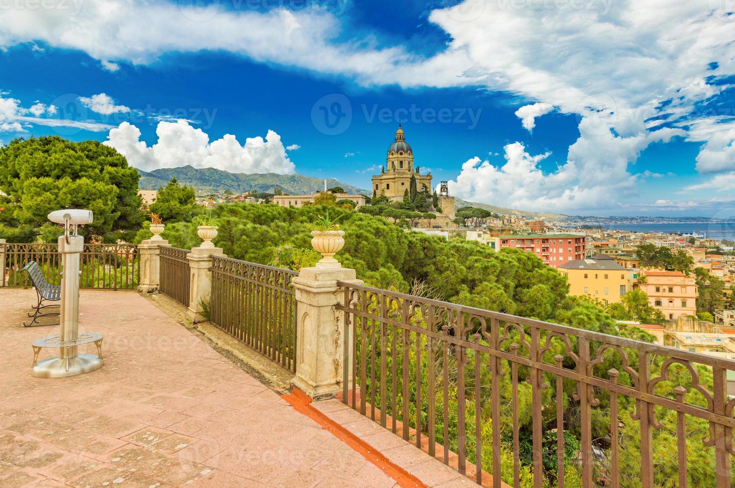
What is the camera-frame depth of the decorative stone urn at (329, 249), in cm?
355.1
